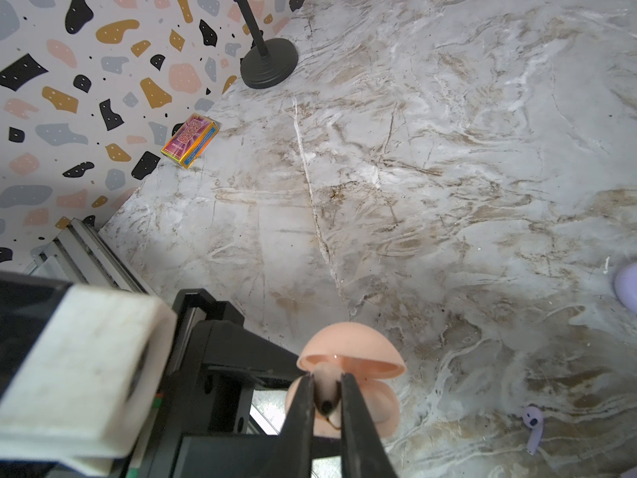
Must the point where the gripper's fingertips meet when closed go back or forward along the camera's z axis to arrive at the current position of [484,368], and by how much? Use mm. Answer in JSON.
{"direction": "forward", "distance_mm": 150}

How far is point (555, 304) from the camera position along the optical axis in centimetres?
24.8

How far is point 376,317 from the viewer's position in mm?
289

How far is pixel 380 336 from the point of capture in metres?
0.123

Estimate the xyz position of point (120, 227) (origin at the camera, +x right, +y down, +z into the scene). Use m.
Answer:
(-0.326, -0.018, 0.456)

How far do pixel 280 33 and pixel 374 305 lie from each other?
1.834 feet

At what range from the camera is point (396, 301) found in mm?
290

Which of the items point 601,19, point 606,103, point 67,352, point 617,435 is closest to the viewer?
point 67,352

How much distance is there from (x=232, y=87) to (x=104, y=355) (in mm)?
556

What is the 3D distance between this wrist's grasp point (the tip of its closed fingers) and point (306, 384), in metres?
0.012

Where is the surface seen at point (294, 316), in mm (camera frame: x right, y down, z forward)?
(-27, 85, 315)

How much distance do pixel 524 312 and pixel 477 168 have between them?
0.165 m

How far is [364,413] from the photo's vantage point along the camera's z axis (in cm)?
7.4

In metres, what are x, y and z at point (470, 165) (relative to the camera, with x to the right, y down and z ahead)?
(0.192, -0.086, 0.327)

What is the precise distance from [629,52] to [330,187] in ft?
1.376

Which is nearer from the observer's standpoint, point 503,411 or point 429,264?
point 503,411

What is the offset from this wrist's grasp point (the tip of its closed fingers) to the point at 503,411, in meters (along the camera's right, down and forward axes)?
(0.160, 0.092, 0.135)

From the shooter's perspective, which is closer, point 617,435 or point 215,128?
point 617,435

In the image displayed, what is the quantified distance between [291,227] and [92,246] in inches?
13.60

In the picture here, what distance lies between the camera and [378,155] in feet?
1.221

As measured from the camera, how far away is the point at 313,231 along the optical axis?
0.352 meters

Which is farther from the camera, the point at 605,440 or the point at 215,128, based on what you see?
the point at 215,128

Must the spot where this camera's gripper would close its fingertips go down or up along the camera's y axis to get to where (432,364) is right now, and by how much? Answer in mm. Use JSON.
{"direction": "down", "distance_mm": 65}

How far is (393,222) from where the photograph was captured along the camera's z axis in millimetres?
326

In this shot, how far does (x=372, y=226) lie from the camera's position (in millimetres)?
332

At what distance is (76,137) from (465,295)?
24.16 inches

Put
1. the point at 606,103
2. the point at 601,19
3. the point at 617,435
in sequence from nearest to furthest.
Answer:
the point at 617,435 → the point at 606,103 → the point at 601,19
